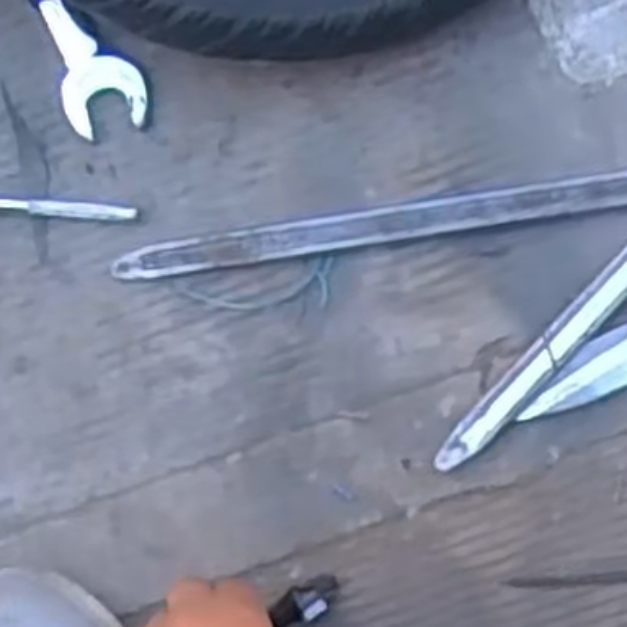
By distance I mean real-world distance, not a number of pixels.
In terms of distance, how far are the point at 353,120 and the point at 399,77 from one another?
0.030 metres

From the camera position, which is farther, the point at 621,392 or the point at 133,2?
the point at 621,392

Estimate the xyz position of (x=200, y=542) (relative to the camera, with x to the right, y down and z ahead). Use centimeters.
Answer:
(-6.0, 12.1, 60.2)

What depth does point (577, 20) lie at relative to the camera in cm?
58.1

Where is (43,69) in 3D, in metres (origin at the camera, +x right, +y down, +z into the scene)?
(-0.137, -0.123, 0.597)

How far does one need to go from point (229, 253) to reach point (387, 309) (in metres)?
0.084

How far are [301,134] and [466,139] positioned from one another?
0.082 meters

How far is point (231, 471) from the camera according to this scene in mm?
598

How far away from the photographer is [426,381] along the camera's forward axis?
0.589 metres

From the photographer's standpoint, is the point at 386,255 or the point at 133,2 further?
the point at 386,255

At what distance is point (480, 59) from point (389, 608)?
281mm

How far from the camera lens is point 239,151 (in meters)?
0.594

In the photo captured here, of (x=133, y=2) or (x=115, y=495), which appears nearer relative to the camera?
(x=133, y=2)

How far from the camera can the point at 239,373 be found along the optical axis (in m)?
0.592

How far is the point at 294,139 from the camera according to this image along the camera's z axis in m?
0.592

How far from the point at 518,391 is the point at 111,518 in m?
0.220

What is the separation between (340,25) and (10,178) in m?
0.191

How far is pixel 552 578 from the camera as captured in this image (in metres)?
0.596

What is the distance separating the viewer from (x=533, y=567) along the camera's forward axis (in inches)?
23.40

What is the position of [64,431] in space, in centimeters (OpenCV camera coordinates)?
(-13.1, 6.2, 60.5)

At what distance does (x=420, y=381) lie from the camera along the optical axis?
0.590 metres
